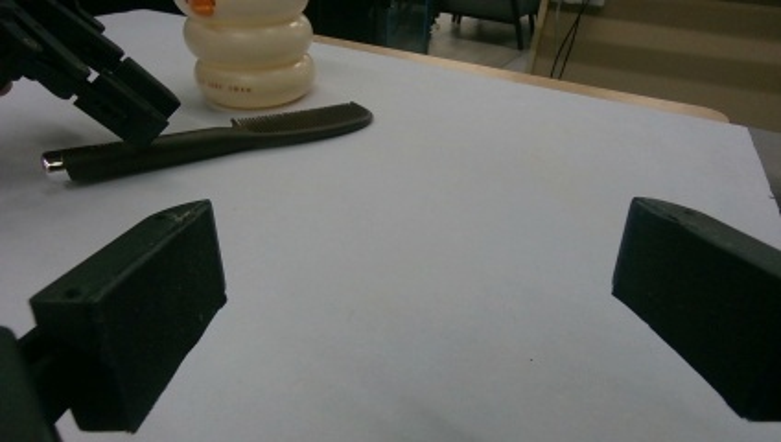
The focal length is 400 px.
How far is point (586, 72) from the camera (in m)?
1.362
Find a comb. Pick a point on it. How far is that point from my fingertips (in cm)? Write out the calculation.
Where the fingertips would meet: pixel (421, 243), depth: about 11.2 cm
Comb: pixel (221, 139), depth: about 26.7 cm
Ahead = object depth - fingertip depth = 26.7 - 11.2 = 15.5 cm
Right of the fingertips: about -12.1 cm
Down from the fingertips: about -6.1 cm
Straight-line distance = sqrt(ahead^2 + right^2 + down^2) = sqrt(15.5^2 + (-12.1)^2 + (-6.1)^2) = 20.6 cm
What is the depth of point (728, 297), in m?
0.067
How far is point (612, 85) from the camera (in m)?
1.334
